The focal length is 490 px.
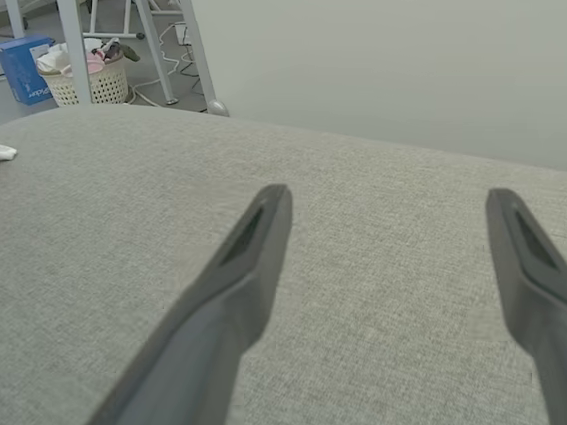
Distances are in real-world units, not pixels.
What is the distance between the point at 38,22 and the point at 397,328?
119.33 inches

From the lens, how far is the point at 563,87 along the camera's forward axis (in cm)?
47.6

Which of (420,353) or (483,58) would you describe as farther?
(483,58)

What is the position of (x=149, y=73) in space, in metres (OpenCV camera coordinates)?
(-0.486, -0.513, 1.868)

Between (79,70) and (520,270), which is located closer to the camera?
(520,270)

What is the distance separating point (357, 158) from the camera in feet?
1.257

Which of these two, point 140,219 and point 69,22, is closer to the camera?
point 140,219

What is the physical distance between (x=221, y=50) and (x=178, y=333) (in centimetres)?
76.4

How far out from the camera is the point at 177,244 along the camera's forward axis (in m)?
0.315

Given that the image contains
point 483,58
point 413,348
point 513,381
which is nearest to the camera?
point 513,381

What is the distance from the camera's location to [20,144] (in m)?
0.506

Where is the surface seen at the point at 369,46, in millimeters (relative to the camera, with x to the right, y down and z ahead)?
(109, -212, 605)

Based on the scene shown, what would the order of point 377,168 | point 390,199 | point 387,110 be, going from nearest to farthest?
point 390,199
point 377,168
point 387,110

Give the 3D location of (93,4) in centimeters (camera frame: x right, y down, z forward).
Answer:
(-89.4, -98.8, 240.6)

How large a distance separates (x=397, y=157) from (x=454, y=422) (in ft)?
0.742

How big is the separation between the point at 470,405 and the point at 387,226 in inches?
4.82

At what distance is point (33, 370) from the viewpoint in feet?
0.844

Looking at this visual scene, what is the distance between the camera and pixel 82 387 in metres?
0.242

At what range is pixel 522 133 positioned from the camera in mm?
534

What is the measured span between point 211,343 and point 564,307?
0.177 feet

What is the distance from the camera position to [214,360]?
78mm

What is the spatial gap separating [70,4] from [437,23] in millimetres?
971

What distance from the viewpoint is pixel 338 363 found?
222 mm
